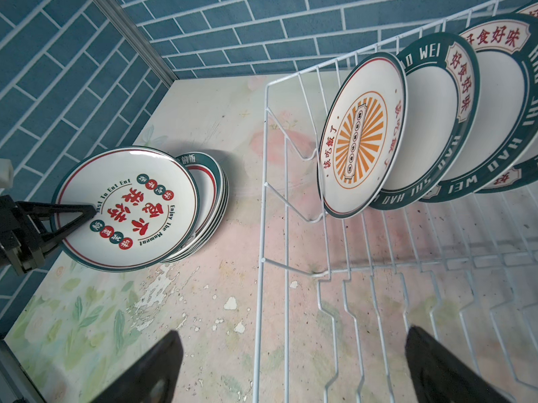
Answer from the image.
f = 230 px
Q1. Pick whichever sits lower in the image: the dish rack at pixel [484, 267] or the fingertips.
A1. The fingertips.

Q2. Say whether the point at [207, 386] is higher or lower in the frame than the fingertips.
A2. Lower.

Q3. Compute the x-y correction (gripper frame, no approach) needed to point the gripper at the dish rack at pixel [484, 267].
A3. 21.8 cm right; 7.9 cm down.

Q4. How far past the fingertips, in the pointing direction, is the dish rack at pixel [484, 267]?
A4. 13.6 cm.

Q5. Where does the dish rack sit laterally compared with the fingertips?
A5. 21.8 cm right.

